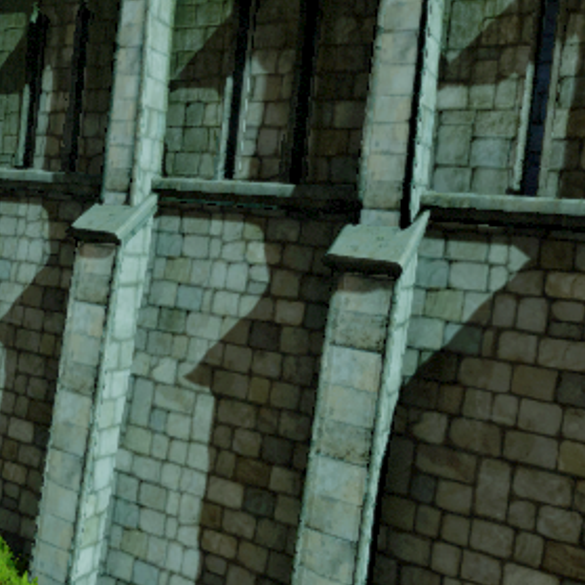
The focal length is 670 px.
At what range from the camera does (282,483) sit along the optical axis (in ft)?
25.3

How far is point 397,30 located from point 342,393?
12.5 ft

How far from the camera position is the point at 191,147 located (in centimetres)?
876

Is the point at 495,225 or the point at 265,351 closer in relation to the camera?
the point at 495,225

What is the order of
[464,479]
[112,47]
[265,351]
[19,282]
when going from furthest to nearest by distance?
[19,282]
[112,47]
[265,351]
[464,479]

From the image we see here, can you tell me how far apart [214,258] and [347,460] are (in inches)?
122

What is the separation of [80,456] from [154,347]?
1.59 m

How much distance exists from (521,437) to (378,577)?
7.02 ft

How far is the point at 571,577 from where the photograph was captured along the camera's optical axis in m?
6.16

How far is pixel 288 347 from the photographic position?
7828 mm

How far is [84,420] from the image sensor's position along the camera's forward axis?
8.53 metres

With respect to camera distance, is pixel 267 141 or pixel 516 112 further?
pixel 267 141

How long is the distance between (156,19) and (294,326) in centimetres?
434

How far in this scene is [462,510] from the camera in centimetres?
670

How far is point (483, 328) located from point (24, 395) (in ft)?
21.7

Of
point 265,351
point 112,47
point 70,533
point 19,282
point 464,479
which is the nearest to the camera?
point 464,479

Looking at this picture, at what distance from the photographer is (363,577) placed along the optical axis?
6833mm

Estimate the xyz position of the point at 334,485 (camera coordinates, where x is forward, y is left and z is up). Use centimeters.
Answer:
(684, -44, -196)

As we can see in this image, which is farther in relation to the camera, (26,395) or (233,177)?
(26,395)

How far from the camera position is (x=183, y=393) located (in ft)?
27.8

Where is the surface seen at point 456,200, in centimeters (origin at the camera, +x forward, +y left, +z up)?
(687, -171, 96)

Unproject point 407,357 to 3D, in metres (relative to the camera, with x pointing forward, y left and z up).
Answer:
(7.12, -1.25, -0.69)

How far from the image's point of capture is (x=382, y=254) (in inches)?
262
